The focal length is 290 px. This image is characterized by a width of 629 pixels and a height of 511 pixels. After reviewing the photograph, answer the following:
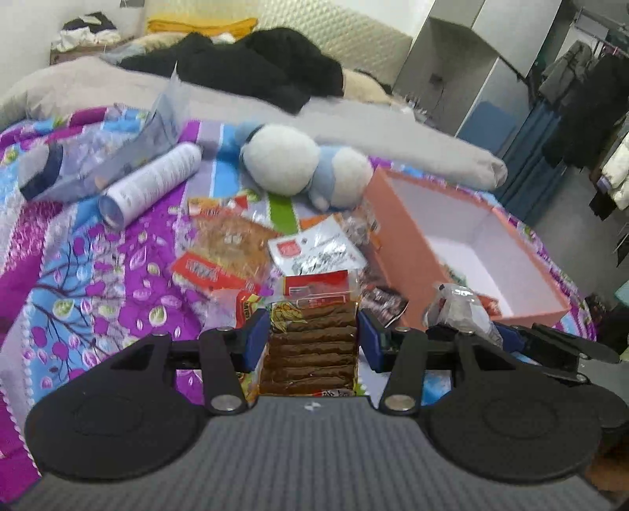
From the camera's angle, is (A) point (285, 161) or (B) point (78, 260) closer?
(B) point (78, 260)

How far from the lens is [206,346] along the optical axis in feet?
0.284

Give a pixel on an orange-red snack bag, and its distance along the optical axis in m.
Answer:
(220,256), 0.359 m

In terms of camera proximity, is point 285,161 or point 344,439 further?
point 285,161

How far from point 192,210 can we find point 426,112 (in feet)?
7.410

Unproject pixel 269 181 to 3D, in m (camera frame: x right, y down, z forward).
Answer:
(-0.073, -0.109, 0.477)

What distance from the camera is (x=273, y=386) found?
13.2 cm

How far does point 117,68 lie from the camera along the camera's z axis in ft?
1.889

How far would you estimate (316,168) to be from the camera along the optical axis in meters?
0.493

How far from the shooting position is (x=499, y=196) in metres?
2.308

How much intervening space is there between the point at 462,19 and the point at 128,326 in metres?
2.218

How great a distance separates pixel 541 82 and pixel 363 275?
261.4 centimetres

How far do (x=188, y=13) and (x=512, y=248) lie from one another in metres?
1.941

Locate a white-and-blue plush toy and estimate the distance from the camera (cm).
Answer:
(302, 168), 47.6 cm

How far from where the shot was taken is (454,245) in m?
0.616

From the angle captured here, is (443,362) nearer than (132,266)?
Yes

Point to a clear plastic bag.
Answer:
(98, 157)

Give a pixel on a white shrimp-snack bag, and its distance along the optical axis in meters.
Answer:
(314, 251), 0.432 meters

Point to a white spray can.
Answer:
(151, 182)

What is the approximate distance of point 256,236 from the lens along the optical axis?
1.342ft

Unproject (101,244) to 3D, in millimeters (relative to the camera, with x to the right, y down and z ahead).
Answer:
(-272, -3, 305)

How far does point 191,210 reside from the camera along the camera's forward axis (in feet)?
1.336
